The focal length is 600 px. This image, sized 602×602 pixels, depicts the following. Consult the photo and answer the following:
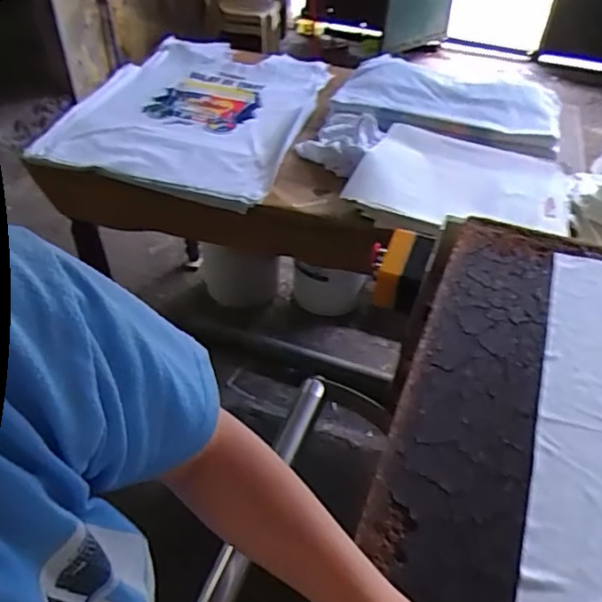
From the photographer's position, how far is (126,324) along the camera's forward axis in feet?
0.905

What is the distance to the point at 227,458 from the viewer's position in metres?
0.402

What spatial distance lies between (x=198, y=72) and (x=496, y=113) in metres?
0.845

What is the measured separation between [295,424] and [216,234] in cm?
79.5

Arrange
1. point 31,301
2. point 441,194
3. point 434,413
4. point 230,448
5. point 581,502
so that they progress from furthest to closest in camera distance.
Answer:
point 441,194 > point 434,413 > point 581,502 > point 230,448 > point 31,301

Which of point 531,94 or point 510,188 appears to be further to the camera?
point 531,94

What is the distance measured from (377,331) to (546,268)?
1220mm

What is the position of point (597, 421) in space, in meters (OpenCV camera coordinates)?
(0.312, 0.127, 0.635)

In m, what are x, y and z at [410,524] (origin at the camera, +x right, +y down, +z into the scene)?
(0.100, 0.203, 0.549)

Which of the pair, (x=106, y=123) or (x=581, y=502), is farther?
(x=106, y=123)

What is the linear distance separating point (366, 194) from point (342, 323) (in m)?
0.910

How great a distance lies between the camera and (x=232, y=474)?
40.2 centimetres

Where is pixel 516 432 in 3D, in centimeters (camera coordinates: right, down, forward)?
(22.2, 13.6, 62.1)

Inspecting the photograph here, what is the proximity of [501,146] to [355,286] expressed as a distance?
67.2 cm

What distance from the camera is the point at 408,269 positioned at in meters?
0.944

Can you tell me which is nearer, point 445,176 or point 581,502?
point 581,502

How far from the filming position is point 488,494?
0.571 metres

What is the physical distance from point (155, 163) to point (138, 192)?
76 millimetres

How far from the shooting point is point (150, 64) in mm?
1842

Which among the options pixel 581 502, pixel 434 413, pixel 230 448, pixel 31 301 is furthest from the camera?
pixel 434 413

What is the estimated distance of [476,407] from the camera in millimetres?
646

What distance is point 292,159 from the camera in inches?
56.81

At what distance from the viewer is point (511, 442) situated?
2.017 feet
